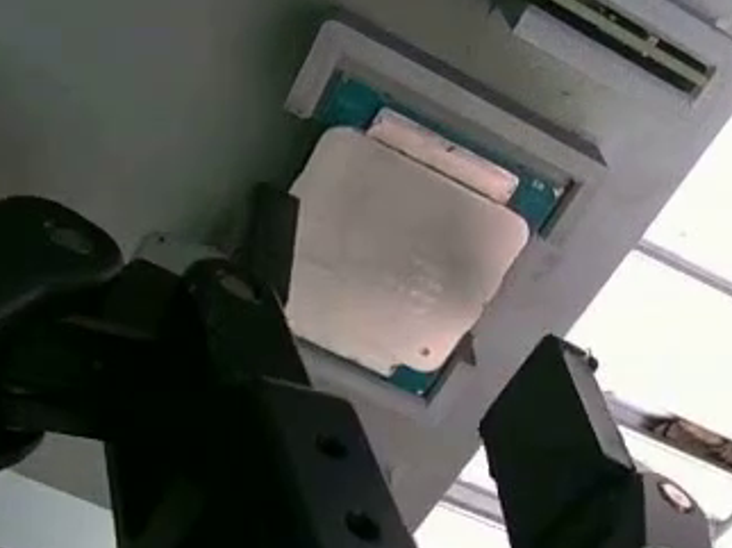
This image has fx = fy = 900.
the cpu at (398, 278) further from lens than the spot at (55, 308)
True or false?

true

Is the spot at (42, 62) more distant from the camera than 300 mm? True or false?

false

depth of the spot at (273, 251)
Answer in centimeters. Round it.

13 cm

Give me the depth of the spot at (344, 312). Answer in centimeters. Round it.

18 cm

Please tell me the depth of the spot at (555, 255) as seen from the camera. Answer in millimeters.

183 mm

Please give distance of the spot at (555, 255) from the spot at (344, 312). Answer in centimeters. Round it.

4 cm

